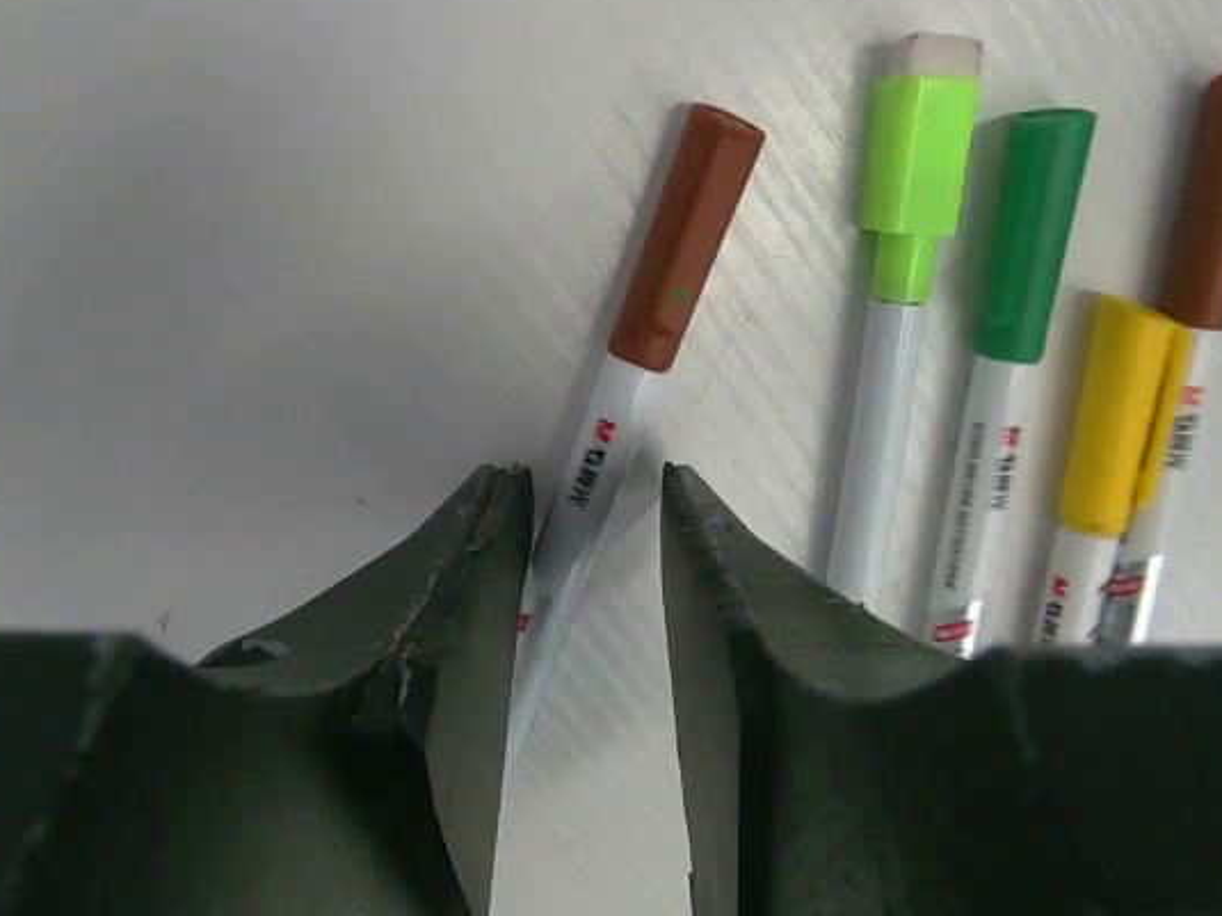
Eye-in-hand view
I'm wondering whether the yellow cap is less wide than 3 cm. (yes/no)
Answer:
yes
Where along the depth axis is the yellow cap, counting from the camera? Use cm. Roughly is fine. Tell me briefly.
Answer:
About 15 cm.
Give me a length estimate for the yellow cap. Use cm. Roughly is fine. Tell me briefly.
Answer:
4 cm or so.
